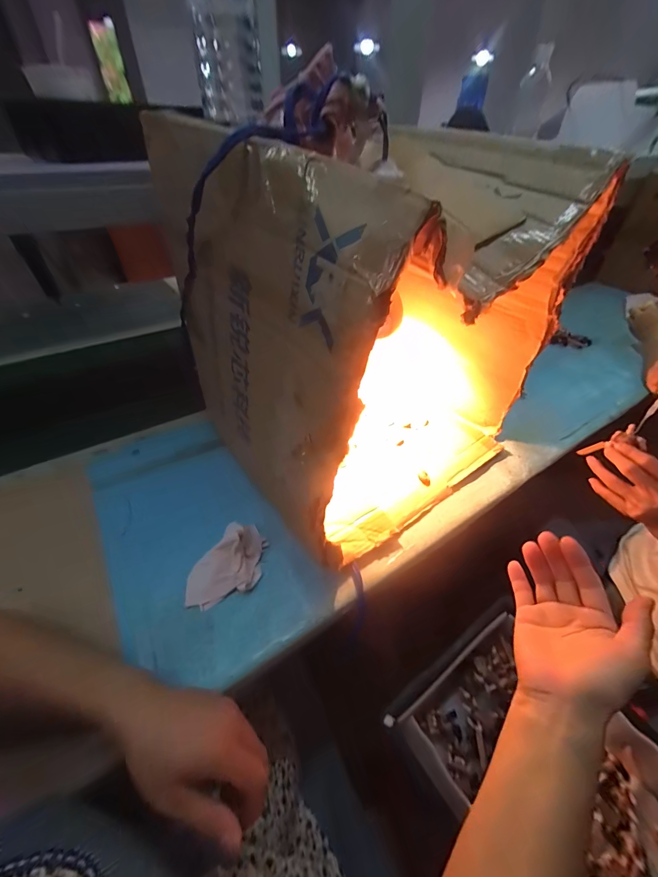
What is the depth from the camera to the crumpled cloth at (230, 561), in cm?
39.4
